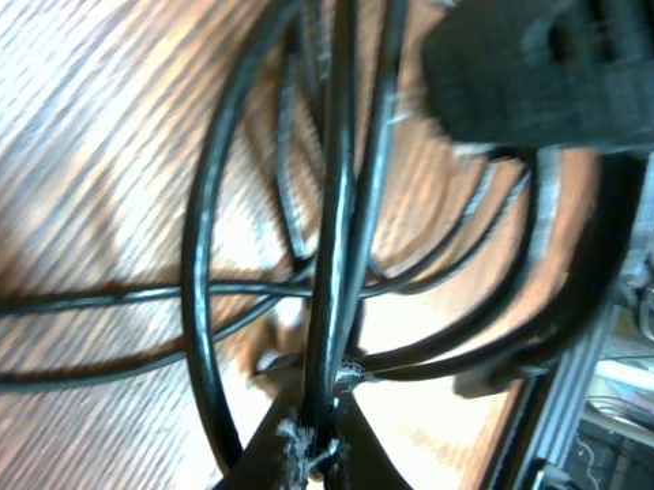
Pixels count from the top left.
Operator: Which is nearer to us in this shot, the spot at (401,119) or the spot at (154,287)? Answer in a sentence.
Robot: Pretty sure it's the spot at (154,287).
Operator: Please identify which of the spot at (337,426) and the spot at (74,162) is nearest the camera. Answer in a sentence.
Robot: I'd say the spot at (337,426).
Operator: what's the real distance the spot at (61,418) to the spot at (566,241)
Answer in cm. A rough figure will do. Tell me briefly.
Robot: Best guess: 30 cm.
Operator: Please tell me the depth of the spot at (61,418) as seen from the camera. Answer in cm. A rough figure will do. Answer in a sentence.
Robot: That's 12 cm.
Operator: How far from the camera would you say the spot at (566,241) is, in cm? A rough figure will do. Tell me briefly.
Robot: 30 cm, roughly.
